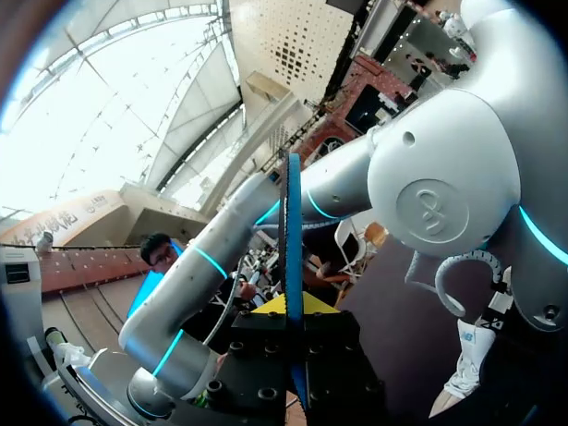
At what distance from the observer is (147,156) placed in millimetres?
5257

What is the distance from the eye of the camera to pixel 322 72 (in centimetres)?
574.2

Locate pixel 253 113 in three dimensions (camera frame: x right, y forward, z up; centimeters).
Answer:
(-138.7, 769.5, 438.7)

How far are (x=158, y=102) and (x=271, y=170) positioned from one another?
204.80 inches

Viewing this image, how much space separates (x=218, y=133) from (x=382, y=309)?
838.2 cm

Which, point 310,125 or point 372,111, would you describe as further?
point 310,125

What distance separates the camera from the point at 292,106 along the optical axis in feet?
22.97

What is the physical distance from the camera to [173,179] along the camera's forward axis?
674.1 cm

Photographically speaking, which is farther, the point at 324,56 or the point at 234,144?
the point at 234,144

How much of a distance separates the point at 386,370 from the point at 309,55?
27.102ft

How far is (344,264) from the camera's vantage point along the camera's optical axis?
1930mm

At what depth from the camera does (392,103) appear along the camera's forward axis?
16.126 feet

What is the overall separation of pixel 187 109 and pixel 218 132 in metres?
1.98

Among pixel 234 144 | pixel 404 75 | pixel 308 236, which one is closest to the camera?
pixel 308 236

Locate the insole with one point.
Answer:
[294,206]

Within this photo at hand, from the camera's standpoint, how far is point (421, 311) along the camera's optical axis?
0.38m

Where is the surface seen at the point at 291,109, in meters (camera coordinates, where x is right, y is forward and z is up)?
(0.244, 7.100, 4.203)

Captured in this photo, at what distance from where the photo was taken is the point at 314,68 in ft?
19.04
